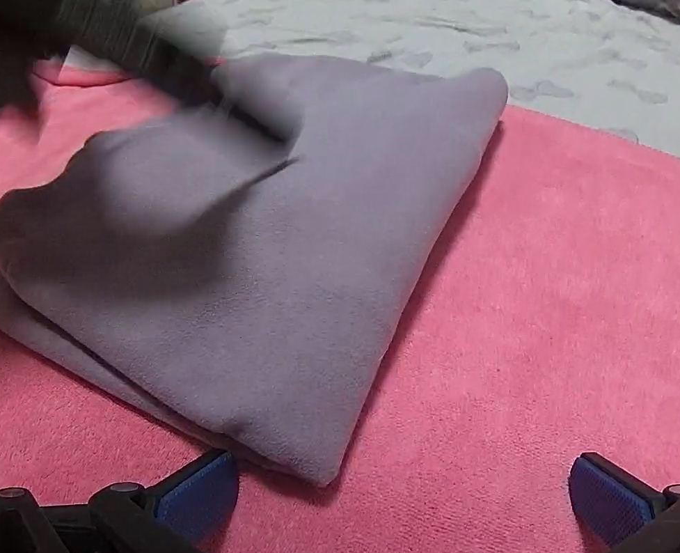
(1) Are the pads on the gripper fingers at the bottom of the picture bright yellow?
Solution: No, the pads on the gripper fingers are dark blue.
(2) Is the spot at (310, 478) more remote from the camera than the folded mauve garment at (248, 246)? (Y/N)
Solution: N
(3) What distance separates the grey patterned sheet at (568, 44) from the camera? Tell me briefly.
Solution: Somewhere near 465mm.
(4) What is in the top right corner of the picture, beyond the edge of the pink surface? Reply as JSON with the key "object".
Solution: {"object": "pale patterned sheet"}
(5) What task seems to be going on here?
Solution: folding cloth
